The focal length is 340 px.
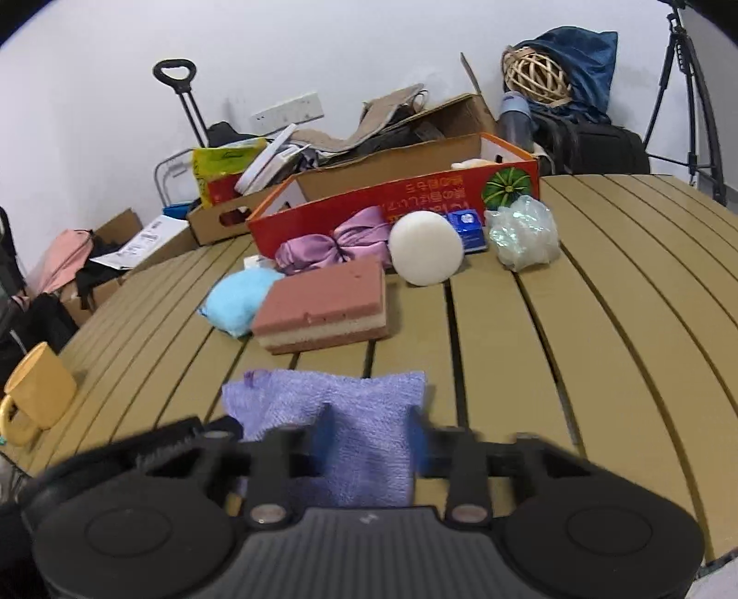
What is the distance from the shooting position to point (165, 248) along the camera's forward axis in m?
0.783

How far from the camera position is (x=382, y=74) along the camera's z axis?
0.835 meters

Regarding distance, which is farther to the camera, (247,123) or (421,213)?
(247,123)

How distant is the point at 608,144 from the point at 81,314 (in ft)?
4.821

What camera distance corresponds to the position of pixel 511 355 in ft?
0.671

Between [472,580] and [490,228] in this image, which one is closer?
[472,580]

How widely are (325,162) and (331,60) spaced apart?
0.587 meters

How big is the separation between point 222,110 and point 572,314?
4.133 ft

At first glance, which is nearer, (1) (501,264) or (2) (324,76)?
(1) (501,264)

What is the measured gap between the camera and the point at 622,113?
72.7cm

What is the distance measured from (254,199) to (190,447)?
1.778 ft

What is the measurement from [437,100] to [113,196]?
1447mm

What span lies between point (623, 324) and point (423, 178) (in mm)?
231

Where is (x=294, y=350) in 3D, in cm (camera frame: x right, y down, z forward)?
(-5.8, 1.3, 26.3)

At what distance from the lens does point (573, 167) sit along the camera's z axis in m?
0.445

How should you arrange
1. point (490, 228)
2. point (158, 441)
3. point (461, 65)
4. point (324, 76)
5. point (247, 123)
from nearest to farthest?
point (158, 441) < point (490, 228) < point (461, 65) < point (324, 76) < point (247, 123)

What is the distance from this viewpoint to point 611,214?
31.6 cm

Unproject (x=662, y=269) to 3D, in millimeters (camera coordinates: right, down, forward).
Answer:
(261, -57, 220)

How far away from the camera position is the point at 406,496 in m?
0.133

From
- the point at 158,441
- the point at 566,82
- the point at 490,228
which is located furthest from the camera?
the point at 566,82

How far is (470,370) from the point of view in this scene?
0.673 feet

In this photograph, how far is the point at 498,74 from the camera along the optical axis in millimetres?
769

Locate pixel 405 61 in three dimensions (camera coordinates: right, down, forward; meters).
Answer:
(0.107, -0.824, 0.795)
